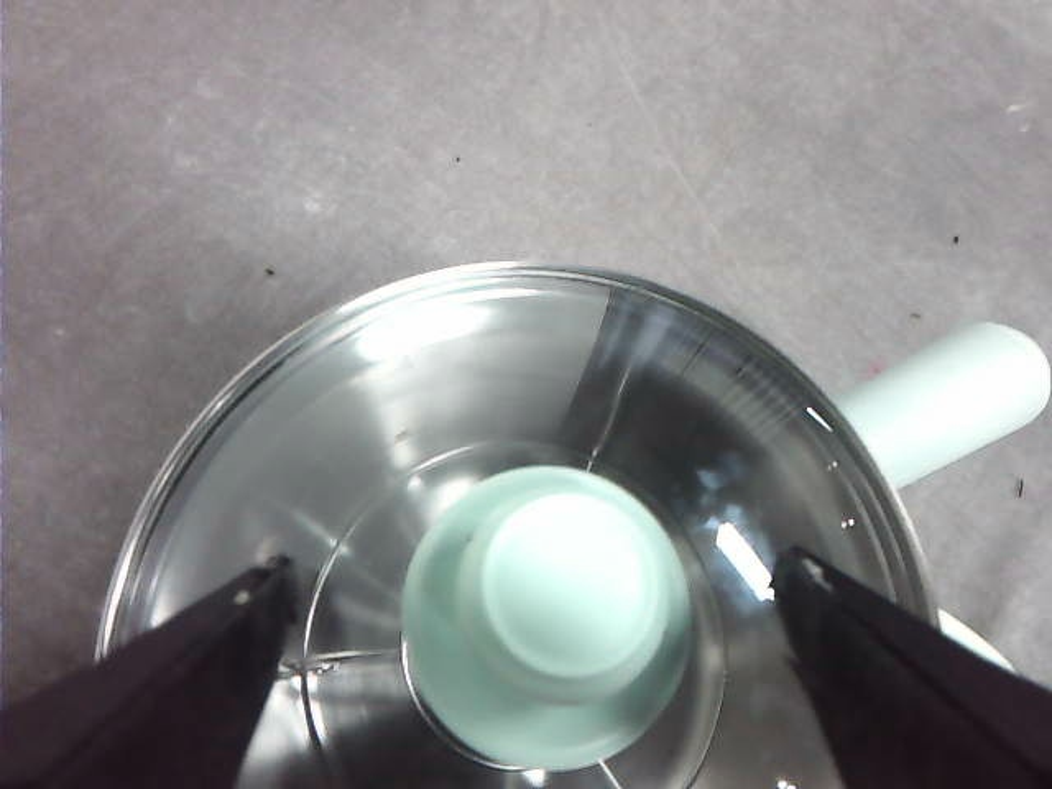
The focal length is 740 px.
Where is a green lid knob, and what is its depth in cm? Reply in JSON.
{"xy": [544, 607], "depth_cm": 10.4}
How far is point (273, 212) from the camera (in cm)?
33.8
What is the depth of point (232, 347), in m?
0.312
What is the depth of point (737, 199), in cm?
36.5
